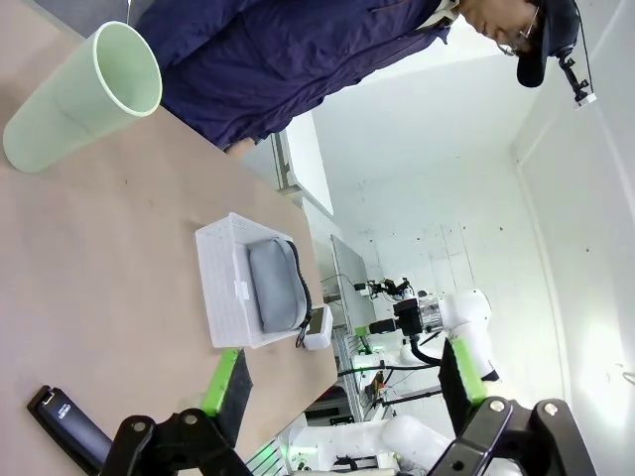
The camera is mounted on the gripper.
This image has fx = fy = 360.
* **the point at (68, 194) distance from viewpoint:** 33 cm
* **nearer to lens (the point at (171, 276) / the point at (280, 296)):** The point at (171, 276)
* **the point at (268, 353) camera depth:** 72 cm
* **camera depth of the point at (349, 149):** 329 cm
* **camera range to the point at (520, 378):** 303 cm
